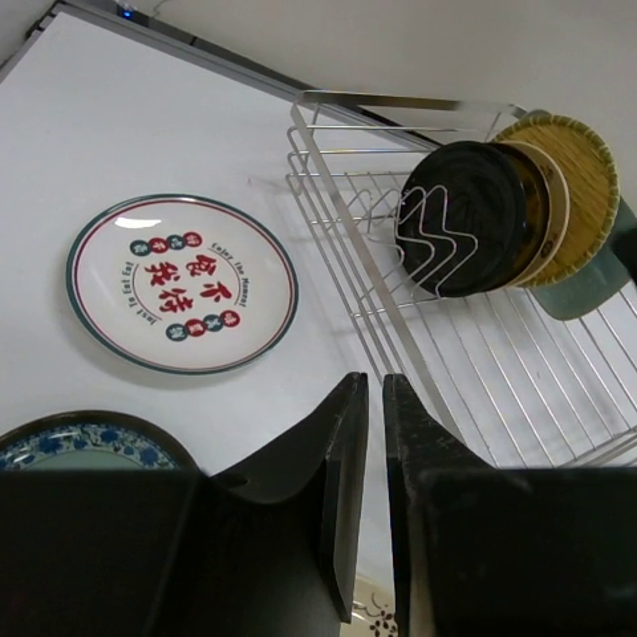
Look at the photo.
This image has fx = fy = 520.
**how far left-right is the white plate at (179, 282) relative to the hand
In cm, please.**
The lateral shift required before the jaws line up with the white plate at (179, 282) is 17.1cm left.

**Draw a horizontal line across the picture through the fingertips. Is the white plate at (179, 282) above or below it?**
In the picture, the white plate at (179, 282) is above the fingertips.

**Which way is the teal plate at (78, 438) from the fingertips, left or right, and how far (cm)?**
Lining my fingers up with the teal plate at (78, 438) takes a sideways move of 20.3cm left.

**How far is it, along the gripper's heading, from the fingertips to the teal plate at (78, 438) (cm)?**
The axial distance from the jaws to the teal plate at (78, 438) is 7.6cm.

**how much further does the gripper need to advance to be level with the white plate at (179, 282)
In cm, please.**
The gripper's remaining advance to be level with the white plate at (179, 282) is 21.8cm.

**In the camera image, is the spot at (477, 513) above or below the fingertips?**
The spot at (477, 513) appears below the fingertips in the camera image.

